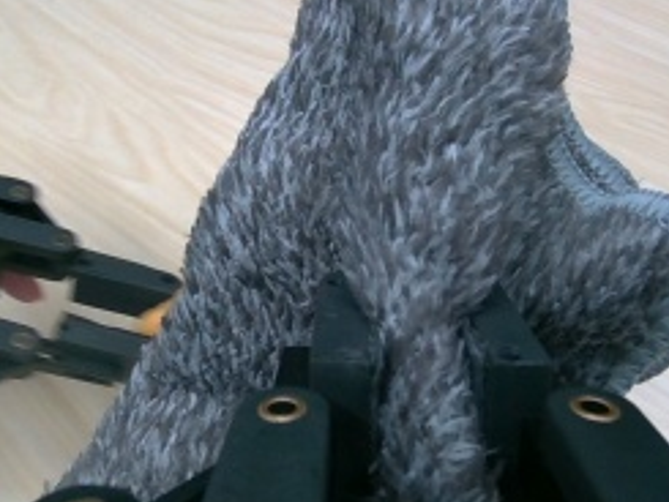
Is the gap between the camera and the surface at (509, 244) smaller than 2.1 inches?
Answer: No
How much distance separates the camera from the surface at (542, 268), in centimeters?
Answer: About 9.7 centimeters from the camera.
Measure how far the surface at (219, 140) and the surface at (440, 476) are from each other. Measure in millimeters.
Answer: Just about 297 millimeters.
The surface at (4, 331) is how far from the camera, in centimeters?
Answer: 17.9 centimeters or so.
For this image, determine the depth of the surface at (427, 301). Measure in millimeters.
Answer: Approximately 85 millimeters.
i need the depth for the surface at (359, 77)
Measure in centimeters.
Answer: Roughly 9.1 centimeters from the viewpoint.
